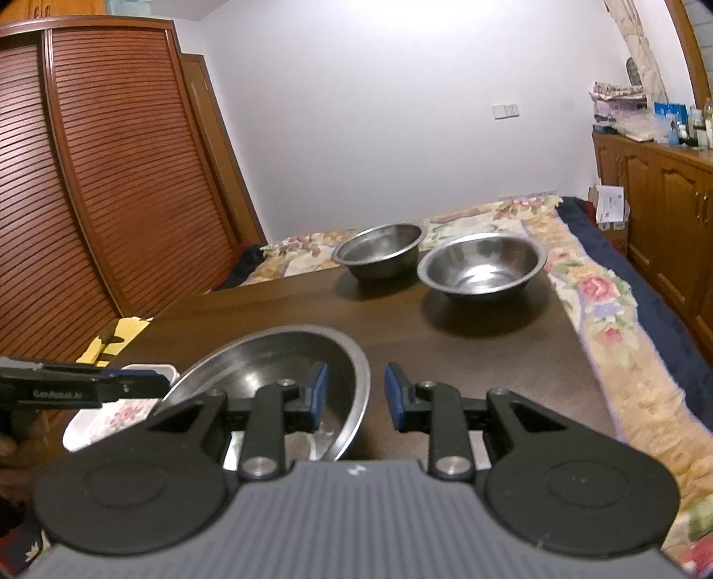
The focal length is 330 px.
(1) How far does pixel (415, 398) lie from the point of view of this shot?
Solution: around 0.10 metres
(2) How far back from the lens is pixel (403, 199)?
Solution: around 2.24 metres
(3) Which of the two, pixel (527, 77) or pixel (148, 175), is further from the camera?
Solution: pixel (527, 77)
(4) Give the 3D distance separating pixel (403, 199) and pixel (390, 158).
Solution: around 0.31 metres
